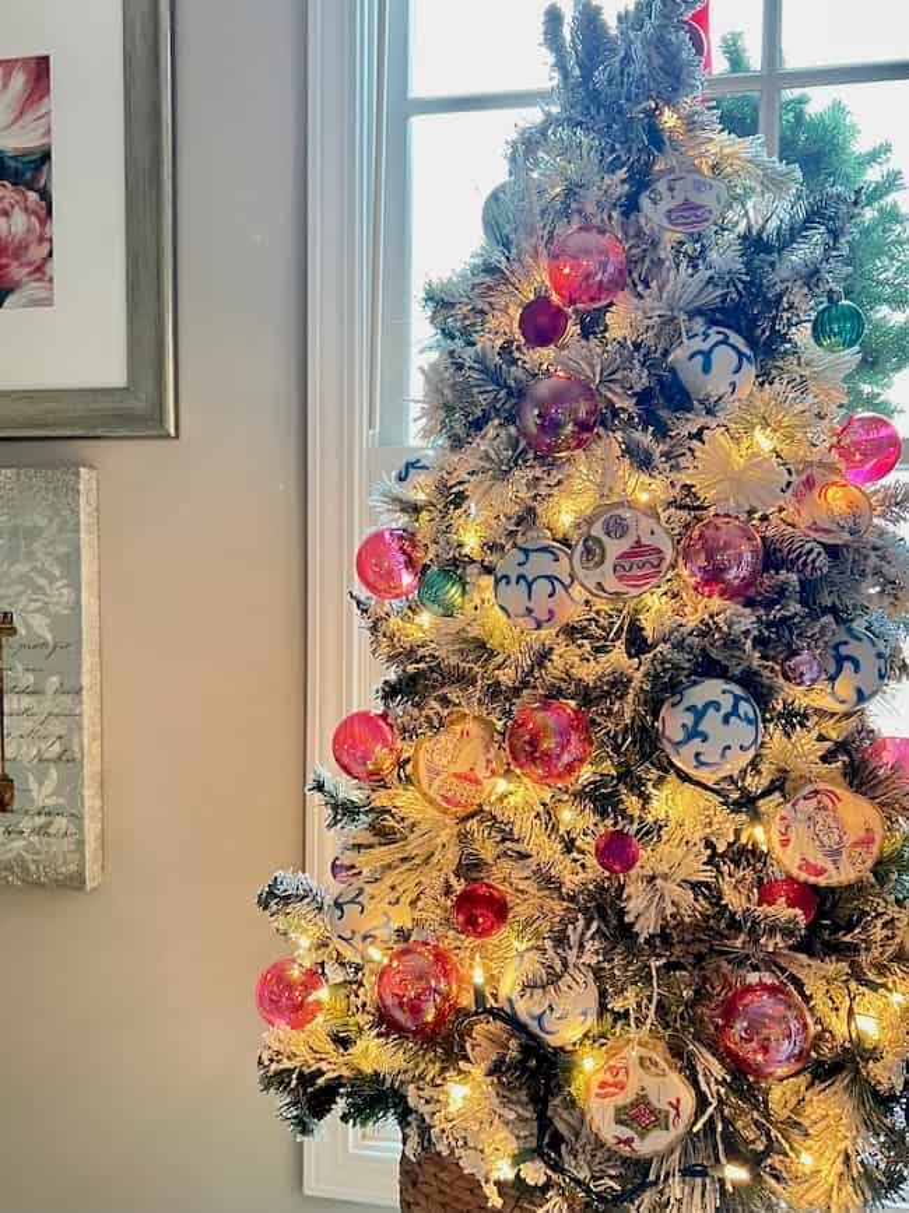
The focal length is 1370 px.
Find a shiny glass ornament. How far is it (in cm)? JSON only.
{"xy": [418, 988], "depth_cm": 111.5}
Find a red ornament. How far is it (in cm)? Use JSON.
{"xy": [765, 1030], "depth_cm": 104.3}
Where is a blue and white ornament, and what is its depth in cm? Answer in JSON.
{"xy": [711, 729], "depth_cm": 104.6}
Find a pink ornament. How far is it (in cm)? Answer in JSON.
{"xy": [550, 742], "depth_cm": 107.5}
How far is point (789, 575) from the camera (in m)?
1.10
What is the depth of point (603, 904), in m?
1.14
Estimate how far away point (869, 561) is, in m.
1.11
